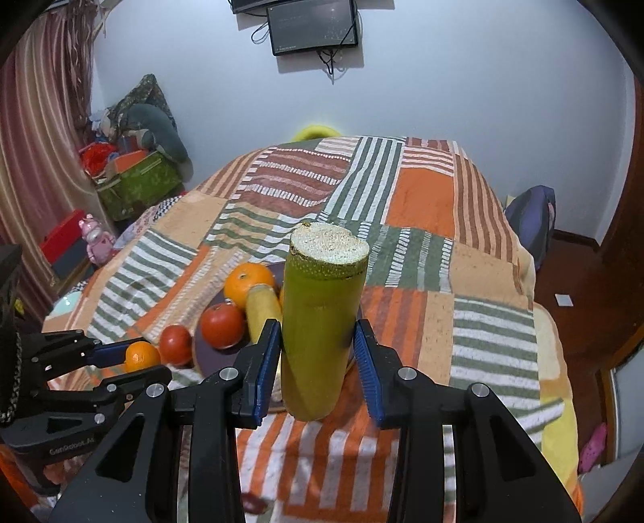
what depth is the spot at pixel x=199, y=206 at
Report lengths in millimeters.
446 millimeters
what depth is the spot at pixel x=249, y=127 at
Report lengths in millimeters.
1175 millimeters
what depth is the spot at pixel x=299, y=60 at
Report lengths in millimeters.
874 millimeters
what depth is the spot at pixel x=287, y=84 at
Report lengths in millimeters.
976 millimeters
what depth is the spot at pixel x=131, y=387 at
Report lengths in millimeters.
109 millimeters
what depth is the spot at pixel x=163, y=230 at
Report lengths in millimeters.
402 millimeters
